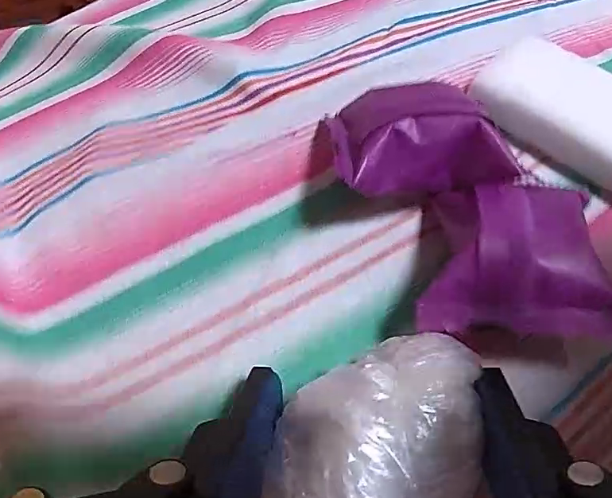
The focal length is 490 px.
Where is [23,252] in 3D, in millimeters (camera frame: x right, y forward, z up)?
(-103, 156, -1)

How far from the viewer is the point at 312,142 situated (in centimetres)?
17.7

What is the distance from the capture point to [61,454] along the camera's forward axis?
0.378 feet

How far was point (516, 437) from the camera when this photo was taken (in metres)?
0.083

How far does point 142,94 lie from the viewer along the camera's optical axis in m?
0.196

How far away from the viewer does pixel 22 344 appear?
5.16 inches

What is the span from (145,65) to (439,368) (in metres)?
0.181

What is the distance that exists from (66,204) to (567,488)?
0.176 meters

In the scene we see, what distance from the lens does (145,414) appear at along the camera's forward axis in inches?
4.95

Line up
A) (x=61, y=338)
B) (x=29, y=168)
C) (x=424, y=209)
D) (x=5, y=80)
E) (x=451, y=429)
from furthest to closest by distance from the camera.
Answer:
(x=5, y=80) → (x=29, y=168) → (x=424, y=209) → (x=61, y=338) → (x=451, y=429)

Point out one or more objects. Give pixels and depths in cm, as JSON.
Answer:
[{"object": "striped tabletop", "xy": [107, 235], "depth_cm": 15.8}, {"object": "white block", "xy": [585, 138], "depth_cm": 15.6}]

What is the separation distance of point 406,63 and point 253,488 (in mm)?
179

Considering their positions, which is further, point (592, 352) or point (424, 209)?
point (424, 209)

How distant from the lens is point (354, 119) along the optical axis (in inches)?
5.98

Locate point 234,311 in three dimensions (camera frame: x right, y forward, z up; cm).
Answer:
(-2.1, 14.2, -1.8)

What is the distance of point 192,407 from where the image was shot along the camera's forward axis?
0.127 m

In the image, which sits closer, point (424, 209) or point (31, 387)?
point (31, 387)
